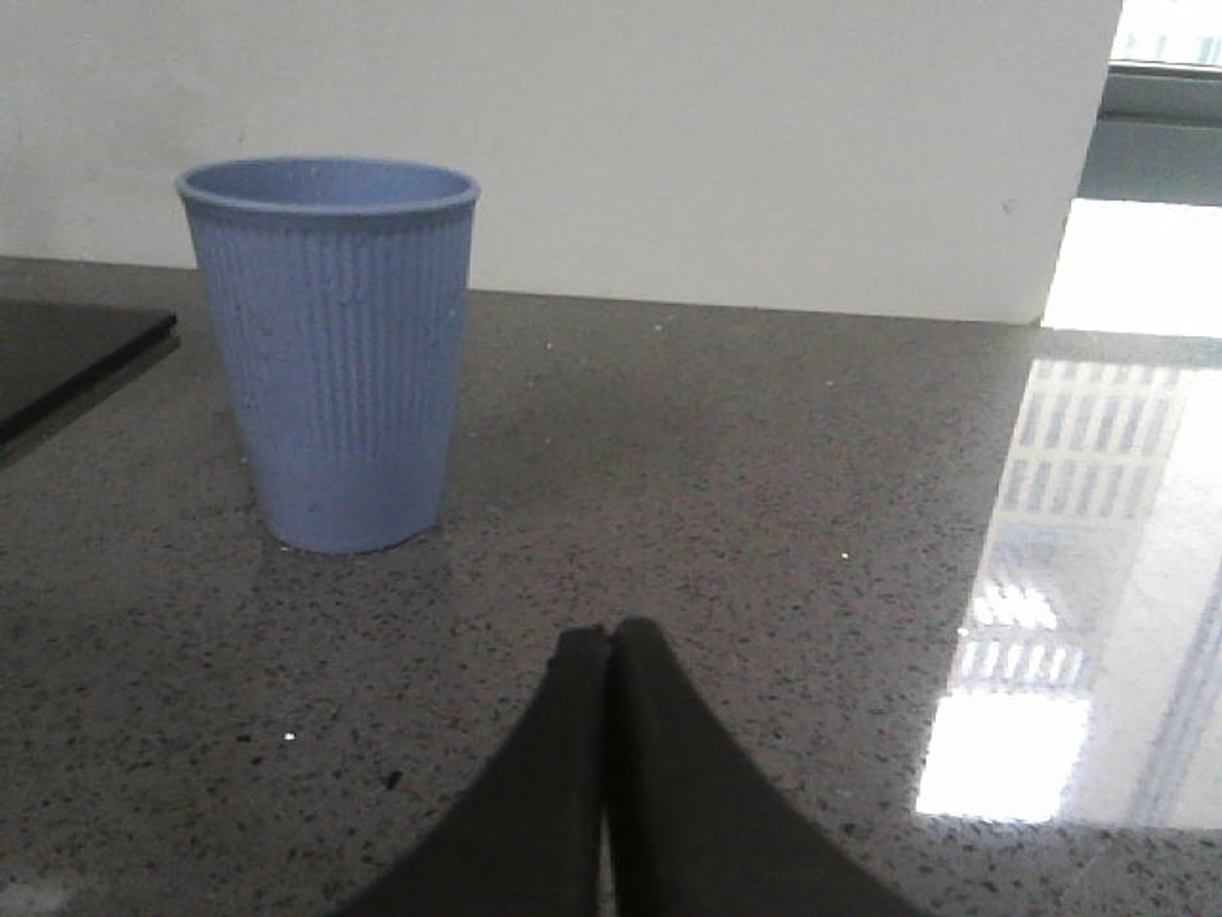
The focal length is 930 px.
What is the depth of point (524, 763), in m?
0.08
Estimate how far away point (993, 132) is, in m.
0.51
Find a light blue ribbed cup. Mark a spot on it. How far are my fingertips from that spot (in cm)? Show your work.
Where the fingertips would meet: at (623, 692), depth ≈ 11.7 cm
Light blue ribbed cup: at (333, 258), depth ≈ 23.4 cm
Forward = object depth − fingertip depth = 23.4 − 11.7 = 11.7 cm
Right of the fingertips ≈ -7.2 cm
Down from the fingertips ≈ -7.6 cm
Straight-line distance = √(forward² + right² + down²) = √(11.7² + (-7.2)² + (-7.6)²) = 15.7 cm
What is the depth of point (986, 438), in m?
0.40
